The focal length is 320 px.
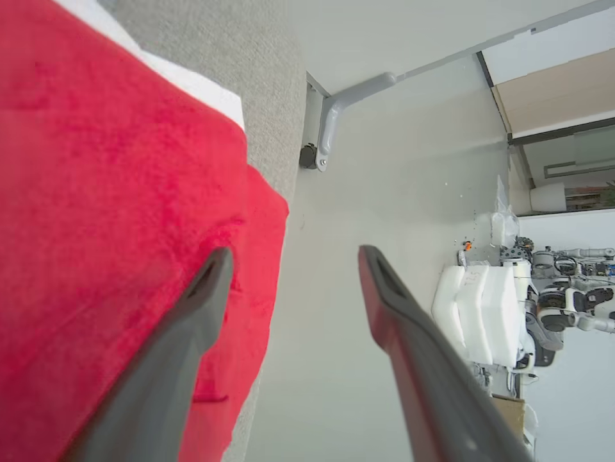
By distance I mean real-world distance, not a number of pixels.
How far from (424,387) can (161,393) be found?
0.053 meters

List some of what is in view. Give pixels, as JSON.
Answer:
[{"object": "white band", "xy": [179, 74]}, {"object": "red garment", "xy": [32, 225]}, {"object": "pale floor", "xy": [384, 179]}]

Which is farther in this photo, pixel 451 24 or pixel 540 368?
pixel 540 368

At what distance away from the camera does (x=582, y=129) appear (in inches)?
137.37

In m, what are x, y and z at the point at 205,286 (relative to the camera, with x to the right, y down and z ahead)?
(-0.029, 0.016, 0.087)

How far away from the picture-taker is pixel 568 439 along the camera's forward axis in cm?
233.8

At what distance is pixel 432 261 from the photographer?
161.5 cm

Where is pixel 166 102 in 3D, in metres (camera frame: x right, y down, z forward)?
(-0.060, -0.055, 0.130)

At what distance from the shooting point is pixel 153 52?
0.148 metres

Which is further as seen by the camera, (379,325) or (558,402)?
(558,402)

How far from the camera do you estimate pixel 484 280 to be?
5.235 feet

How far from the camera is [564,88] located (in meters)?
2.963

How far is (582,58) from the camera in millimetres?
2695

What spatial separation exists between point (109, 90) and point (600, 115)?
430.2 cm

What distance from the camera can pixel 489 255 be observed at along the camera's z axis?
243.9 centimetres

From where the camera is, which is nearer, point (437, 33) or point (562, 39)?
point (437, 33)

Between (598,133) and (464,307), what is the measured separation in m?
3.366

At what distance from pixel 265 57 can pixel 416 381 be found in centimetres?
22.5
